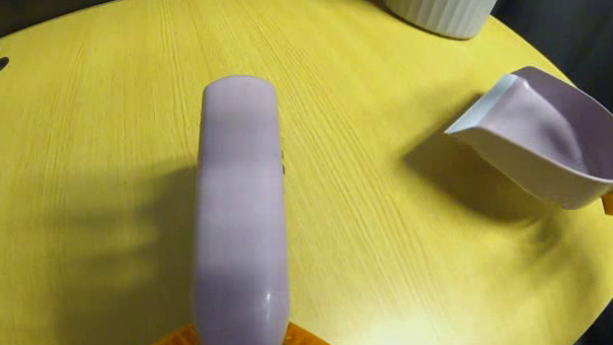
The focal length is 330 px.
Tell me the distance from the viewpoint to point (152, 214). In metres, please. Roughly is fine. 0.22m
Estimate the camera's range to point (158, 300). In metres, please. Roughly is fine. 0.19m
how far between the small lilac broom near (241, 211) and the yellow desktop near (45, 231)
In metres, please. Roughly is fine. 0.20m
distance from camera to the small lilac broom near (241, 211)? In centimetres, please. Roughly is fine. 12cm
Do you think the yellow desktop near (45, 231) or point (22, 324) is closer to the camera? Point (22, 324)
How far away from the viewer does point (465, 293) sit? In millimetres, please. 221mm
